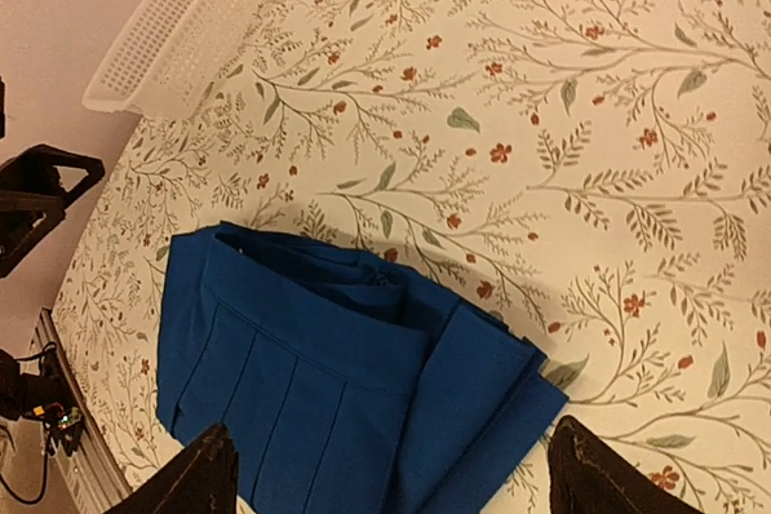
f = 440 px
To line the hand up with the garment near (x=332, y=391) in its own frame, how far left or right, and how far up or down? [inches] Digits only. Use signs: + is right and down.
(-1.3, 4.5)
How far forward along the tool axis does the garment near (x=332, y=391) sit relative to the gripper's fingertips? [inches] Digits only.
4.8
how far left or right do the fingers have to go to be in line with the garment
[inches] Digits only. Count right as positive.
-1.3
